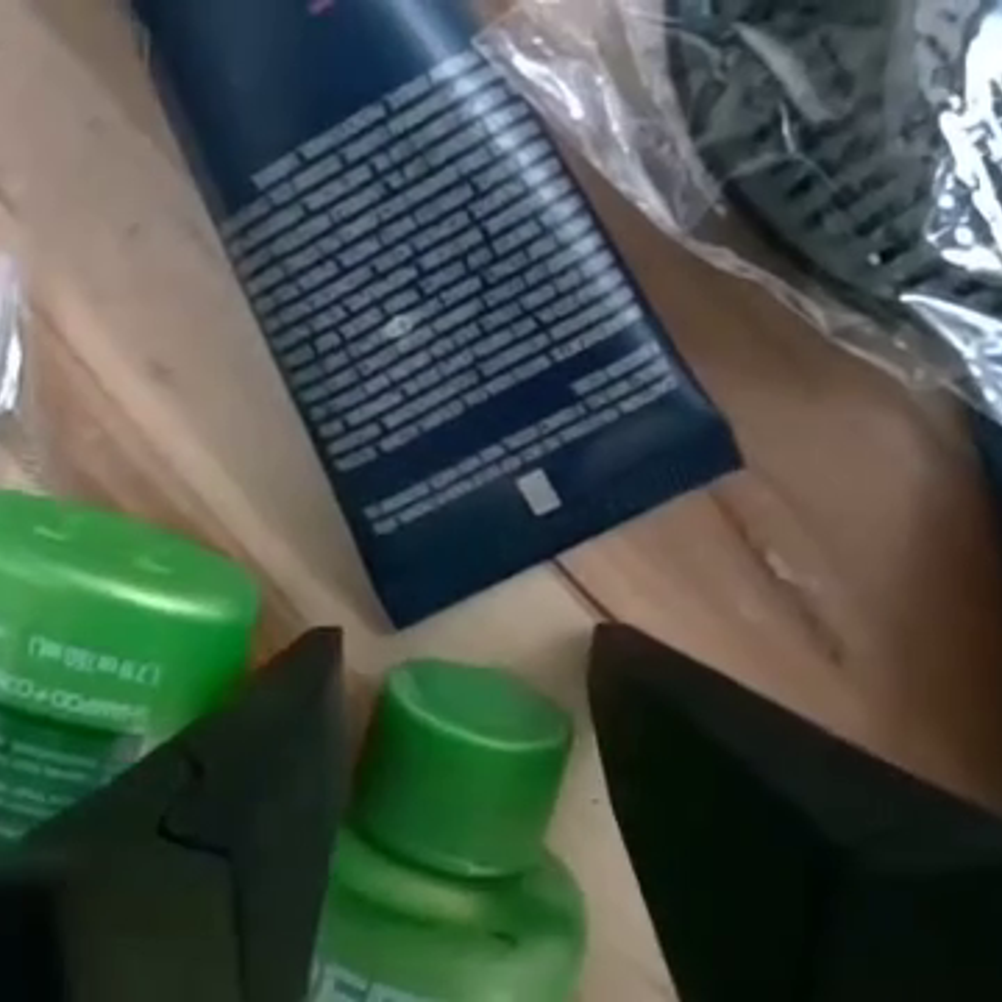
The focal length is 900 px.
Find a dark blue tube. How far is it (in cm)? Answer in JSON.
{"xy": [421, 279], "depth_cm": 9.4}
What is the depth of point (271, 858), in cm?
6.7
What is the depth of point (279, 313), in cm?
9.8
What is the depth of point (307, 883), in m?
0.082
